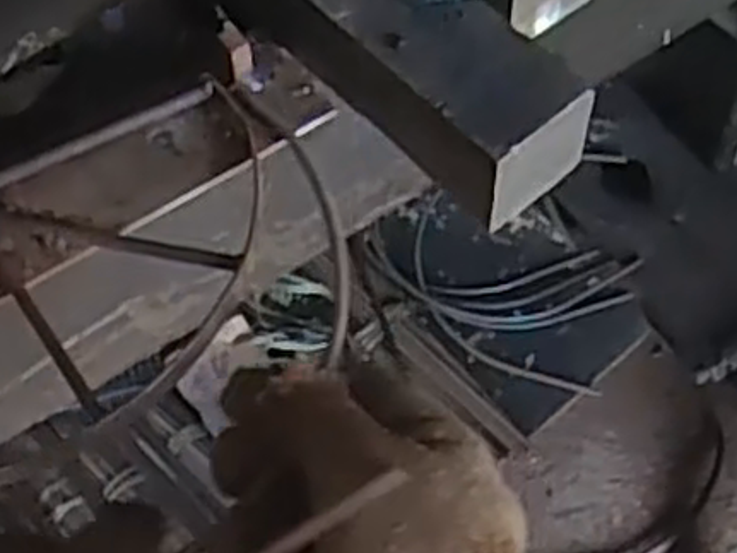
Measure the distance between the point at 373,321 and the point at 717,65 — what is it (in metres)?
0.407

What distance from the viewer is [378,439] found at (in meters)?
0.371

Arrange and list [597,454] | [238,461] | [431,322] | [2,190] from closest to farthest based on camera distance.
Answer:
[238,461]
[2,190]
[431,322]
[597,454]

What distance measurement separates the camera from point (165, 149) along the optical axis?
464 millimetres

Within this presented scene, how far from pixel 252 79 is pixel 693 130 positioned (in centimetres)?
74.1

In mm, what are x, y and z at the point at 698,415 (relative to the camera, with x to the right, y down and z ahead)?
(388, 162, 1396)

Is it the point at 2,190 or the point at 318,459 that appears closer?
the point at 318,459

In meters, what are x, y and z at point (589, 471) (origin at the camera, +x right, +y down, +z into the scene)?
(0.253, 0.223, 1.364)

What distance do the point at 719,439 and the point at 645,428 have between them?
0.087 meters

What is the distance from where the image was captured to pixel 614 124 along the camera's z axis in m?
1.152

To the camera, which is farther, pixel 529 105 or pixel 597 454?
pixel 597 454

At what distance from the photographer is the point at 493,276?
3.512ft

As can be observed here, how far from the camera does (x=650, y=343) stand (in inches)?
55.82

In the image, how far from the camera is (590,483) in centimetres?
136.0

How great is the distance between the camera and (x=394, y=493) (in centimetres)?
35.1

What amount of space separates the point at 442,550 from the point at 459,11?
20.3 centimetres

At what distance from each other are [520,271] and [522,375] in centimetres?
10.5

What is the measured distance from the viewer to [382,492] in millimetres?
350

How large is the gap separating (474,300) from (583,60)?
16.74 inches

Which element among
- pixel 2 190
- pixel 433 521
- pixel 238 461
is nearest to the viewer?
pixel 433 521

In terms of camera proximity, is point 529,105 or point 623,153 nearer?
point 529,105

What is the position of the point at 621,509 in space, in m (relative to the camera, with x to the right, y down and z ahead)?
(0.286, 0.262, 1.347)

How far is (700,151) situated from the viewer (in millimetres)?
1116
